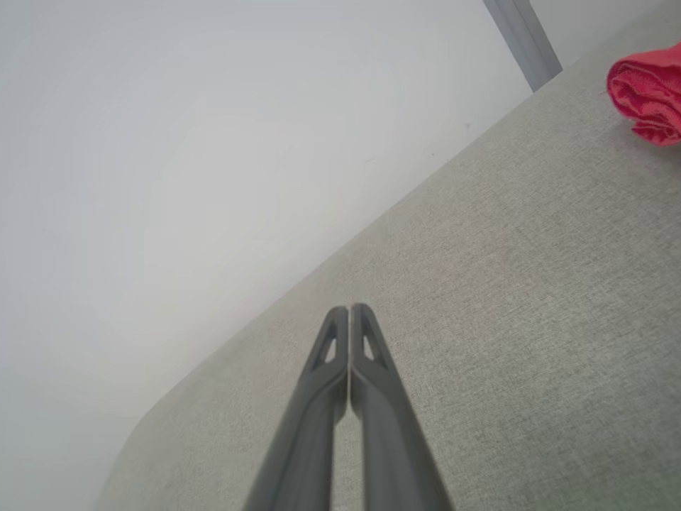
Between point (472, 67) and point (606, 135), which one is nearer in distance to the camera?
point (606, 135)

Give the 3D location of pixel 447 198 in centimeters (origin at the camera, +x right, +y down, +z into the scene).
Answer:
(10.7, -5.7, 34.7)

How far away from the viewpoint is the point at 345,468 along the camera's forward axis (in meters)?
0.227

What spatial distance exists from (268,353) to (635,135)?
0.396 meters

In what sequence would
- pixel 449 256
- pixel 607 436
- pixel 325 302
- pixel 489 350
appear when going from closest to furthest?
pixel 607 436, pixel 489 350, pixel 449 256, pixel 325 302

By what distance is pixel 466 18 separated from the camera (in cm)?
48.1

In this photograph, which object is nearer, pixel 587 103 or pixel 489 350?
pixel 489 350

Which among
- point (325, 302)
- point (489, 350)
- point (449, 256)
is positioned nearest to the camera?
point (489, 350)

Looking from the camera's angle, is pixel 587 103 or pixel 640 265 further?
pixel 587 103

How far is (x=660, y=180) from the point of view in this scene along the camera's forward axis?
198 mm

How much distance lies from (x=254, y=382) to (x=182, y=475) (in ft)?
0.425

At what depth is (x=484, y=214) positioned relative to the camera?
29.1 cm

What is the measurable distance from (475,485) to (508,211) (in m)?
0.191

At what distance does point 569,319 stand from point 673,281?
0.049 m

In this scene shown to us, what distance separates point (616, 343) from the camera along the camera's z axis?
0.167m

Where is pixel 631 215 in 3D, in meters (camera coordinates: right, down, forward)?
(0.168, -0.023, 0.198)

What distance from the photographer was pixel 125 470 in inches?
22.53

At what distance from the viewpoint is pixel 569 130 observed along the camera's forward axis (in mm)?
283

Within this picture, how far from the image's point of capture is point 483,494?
6.75 inches

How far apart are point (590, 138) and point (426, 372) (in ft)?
0.701

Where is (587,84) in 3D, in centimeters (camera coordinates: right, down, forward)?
(22.4, -15.5, 30.9)

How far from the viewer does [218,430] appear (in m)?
0.390

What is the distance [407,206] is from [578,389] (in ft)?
0.882
